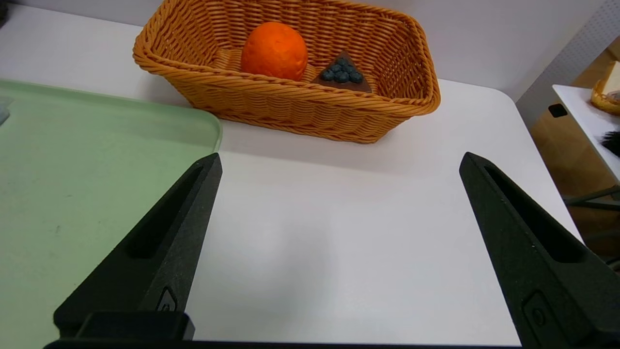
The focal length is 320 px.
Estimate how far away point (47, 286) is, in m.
0.233
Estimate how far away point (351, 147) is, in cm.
37.7
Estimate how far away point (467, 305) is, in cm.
27.5
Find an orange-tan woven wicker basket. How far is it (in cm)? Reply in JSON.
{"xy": [190, 40], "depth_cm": 37.3}
